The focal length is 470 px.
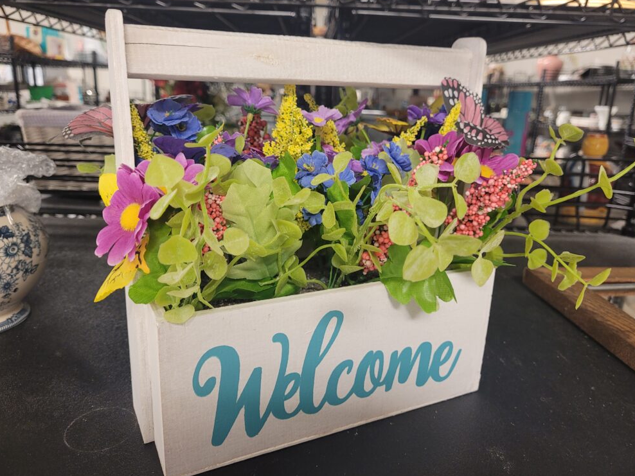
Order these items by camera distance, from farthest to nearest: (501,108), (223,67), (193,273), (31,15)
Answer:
(501,108)
(31,15)
(223,67)
(193,273)

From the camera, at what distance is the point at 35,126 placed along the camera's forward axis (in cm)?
115

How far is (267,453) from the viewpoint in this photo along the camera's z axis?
0.44 metres

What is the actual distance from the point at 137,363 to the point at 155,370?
0.22ft

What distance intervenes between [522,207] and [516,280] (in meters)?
0.50

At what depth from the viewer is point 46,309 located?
71 centimetres

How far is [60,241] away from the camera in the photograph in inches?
39.9

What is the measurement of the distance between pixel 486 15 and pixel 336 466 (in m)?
0.72

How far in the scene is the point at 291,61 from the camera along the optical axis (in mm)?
445

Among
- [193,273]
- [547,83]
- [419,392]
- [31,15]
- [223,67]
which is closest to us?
[193,273]

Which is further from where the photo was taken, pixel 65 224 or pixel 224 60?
pixel 65 224

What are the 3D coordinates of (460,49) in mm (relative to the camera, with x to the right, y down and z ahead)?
(156, -205, 518)

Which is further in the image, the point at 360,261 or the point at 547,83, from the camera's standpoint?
the point at 547,83

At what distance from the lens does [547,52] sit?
120 centimetres

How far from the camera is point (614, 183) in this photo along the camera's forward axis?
1.28 m

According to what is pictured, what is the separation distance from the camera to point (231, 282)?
41cm

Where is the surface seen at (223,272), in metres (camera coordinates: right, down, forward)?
(-0.07, 0.03, 0.37)

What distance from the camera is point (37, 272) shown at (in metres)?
0.67

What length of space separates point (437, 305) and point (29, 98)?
205cm

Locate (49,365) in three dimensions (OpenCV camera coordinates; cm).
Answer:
(-33, 16, 57)

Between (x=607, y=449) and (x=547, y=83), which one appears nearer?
(x=607, y=449)

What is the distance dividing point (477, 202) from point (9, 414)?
509 mm

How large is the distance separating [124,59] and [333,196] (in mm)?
209
